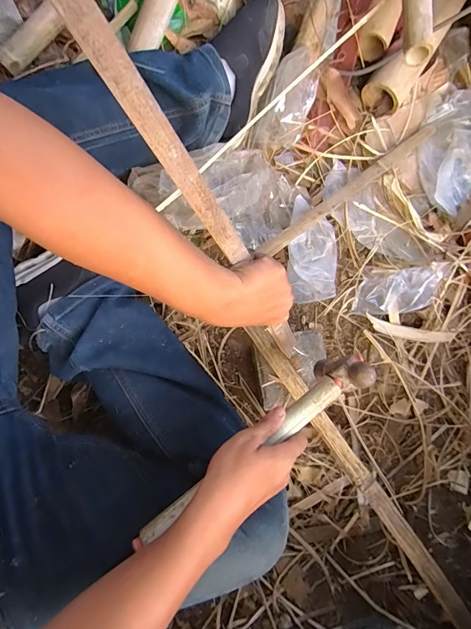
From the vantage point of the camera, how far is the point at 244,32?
1.839ft

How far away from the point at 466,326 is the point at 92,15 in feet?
1.990

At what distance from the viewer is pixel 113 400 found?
1.470 feet

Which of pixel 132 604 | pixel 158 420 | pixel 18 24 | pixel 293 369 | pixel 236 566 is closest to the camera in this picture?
pixel 132 604

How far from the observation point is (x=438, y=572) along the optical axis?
1.407ft

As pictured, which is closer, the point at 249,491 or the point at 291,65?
the point at 249,491

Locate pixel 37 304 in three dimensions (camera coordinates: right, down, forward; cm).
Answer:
(-27.3, -1.3, 48.8)

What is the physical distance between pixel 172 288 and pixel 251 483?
190 millimetres

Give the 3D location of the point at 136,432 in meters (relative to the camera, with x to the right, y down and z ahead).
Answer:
(-0.120, 0.144, 0.431)

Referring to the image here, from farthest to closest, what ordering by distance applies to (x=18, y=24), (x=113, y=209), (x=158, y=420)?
(x=18, y=24) → (x=158, y=420) → (x=113, y=209)

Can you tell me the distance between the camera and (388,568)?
1.610 feet

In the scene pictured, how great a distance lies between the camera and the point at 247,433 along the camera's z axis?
35.0 cm

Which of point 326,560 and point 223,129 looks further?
point 223,129

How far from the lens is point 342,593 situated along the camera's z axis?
19.12 inches

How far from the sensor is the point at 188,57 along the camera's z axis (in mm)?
553

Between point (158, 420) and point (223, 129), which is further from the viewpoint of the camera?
point (223, 129)

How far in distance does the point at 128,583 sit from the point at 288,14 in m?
0.884

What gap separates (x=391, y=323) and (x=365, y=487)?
246 mm

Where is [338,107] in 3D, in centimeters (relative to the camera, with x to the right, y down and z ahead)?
(18.7, -37.4, 64.1)

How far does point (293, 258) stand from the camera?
55.8 cm

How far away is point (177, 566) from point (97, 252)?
0.257 meters

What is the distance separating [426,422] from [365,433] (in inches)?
3.49

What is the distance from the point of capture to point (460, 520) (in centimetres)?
50.8
